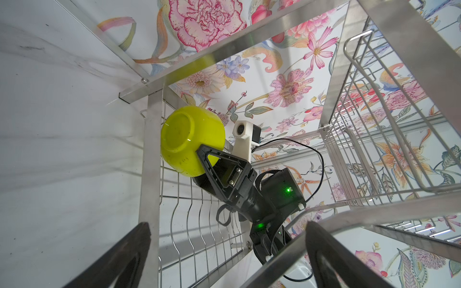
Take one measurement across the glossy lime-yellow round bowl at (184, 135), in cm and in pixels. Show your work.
Physical size ≈ 9.7 cm
Edge pixels: (170, 165), (212, 112)
Size in pixels = √((212 - 170)² + (165 - 112)²) = 68 px
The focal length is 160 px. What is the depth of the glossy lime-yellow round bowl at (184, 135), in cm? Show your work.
Distance = focal length · physical size / size in pixels = 160 · 9.7 / 68 = 22.8 cm
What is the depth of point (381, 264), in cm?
64.6
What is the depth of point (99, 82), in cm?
23.4
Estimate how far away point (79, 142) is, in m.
0.191
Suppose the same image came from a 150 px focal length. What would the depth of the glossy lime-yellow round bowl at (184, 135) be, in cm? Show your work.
Distance = focal length · physical size / size in pixels = 150 · 9.7 / 68 = 21.4 cm
